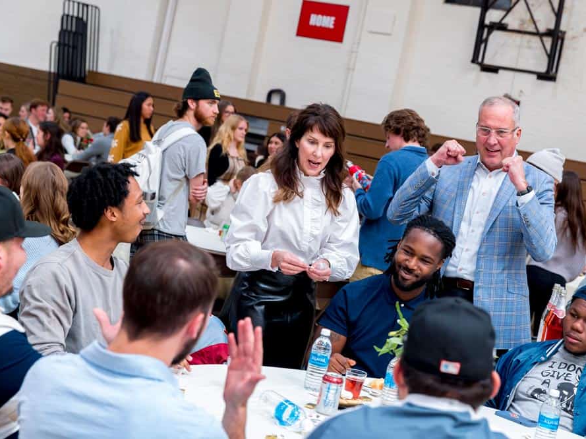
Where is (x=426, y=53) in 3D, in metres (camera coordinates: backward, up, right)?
(-11.17, 2.40, 1.94)

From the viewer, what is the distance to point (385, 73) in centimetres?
1124

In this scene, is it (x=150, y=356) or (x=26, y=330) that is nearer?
(x=150, y=356)

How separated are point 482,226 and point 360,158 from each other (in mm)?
7624

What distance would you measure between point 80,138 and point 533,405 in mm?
9059

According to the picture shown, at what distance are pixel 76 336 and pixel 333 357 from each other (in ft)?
3.21

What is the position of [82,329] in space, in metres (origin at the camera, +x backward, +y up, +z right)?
(-2.48, -0.35, -0.67)

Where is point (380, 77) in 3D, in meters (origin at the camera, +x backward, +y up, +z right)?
(-11.28, 2.07, 1.28)

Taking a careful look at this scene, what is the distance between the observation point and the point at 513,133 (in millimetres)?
3310

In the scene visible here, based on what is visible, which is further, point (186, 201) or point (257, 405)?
point (186, 201)

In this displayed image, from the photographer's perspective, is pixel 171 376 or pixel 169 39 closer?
pixel 171 376

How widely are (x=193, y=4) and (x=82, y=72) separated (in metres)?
2.28

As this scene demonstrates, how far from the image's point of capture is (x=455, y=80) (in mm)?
10992

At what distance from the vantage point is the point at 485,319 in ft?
4.79

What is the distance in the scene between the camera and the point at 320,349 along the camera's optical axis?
2.72 m

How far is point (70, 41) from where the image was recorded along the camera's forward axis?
42.4ft

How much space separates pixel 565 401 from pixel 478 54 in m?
8.54

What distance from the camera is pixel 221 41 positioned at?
1212 cm

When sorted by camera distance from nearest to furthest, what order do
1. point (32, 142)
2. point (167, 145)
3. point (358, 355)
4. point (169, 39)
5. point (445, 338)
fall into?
1. point (445, 338)
2. point (358, 355)
3. point (167, 145)
4. point (32, 142)
5. point (169, 39)

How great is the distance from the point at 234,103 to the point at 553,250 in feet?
28.5

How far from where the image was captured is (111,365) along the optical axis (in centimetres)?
147

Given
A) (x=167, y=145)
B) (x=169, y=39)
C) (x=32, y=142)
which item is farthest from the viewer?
(x=169, y=39)

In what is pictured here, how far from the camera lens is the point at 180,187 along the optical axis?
14.1ft
